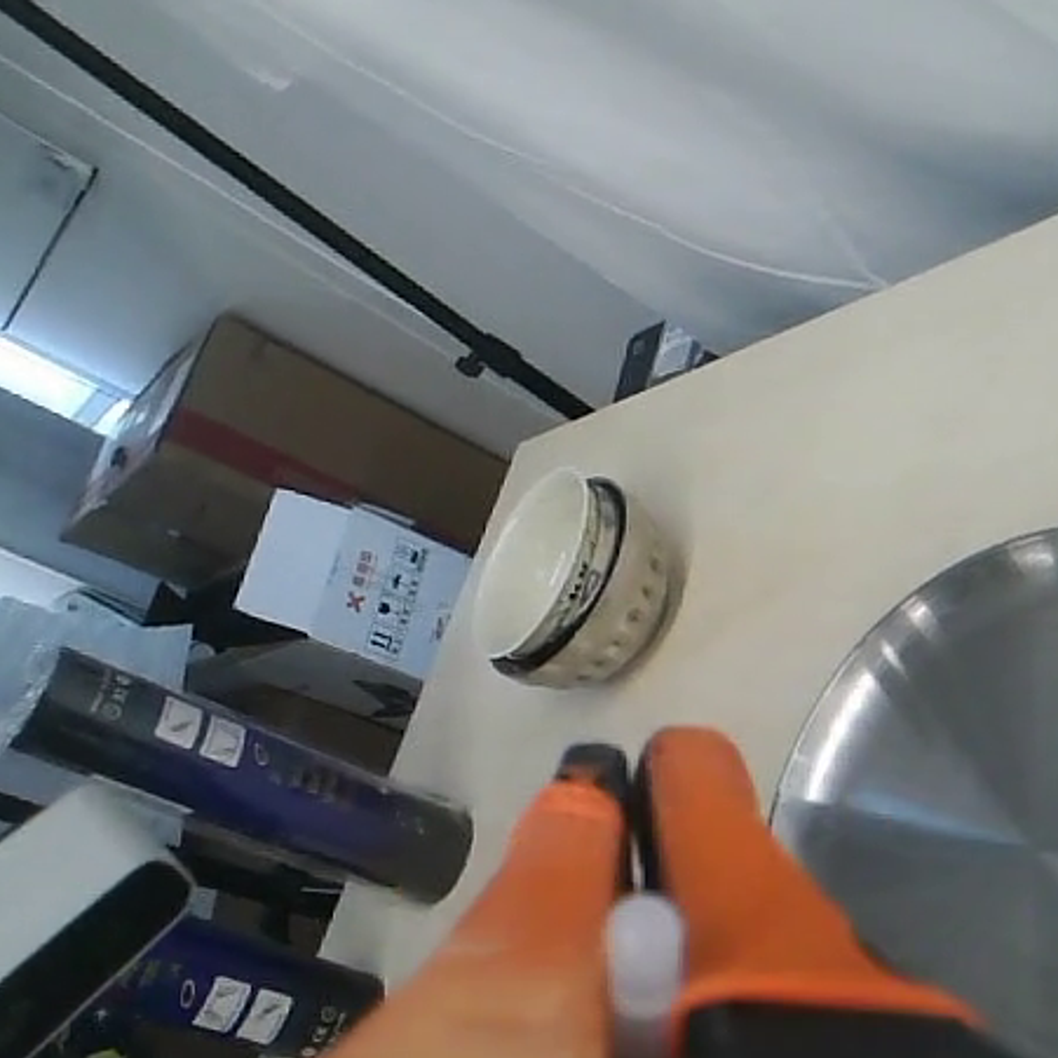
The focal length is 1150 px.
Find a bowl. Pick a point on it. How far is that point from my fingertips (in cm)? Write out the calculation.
Where the fingertips would meet: at (644, 840), depth ≈ 12.0 cm
Bowl: at (573, 592), depth ≈ 65.7 cm
Forward = object depth − fingertip depth = 65.7 − 12.0 = 53.7 cm
Right of the fingertips ≈ -3.3 cm
Down from the fingertips ≈ 1.0 cm
Total distance = √(forward² + right² + down²) = √(53.7² + (-3.3)² + 1.0²) = 53.8 cm
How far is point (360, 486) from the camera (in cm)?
181.5
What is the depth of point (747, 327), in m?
0.928
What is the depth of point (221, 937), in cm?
70.5
